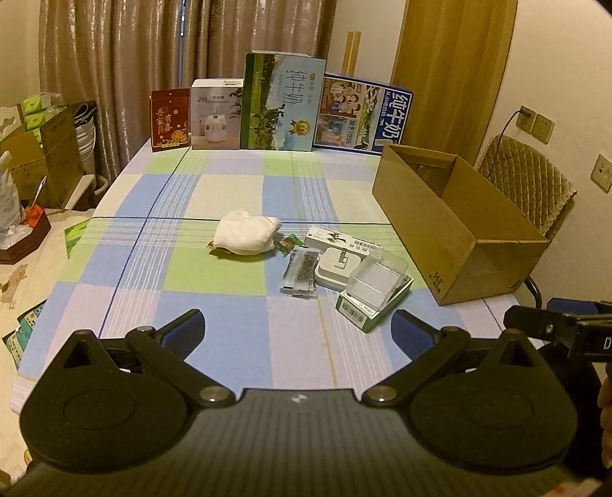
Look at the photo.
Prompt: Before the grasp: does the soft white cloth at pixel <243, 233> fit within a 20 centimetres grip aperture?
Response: yep

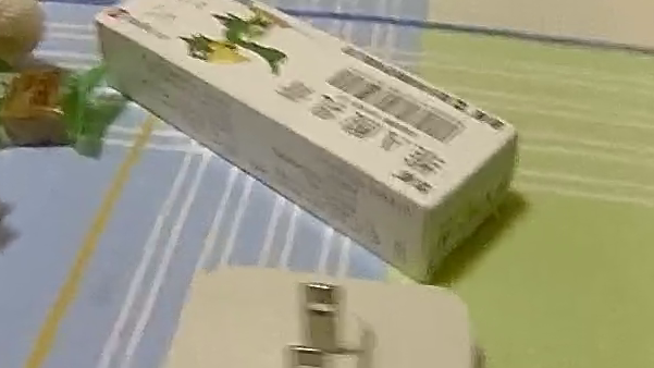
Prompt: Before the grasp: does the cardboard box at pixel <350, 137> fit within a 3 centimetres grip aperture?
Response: nope

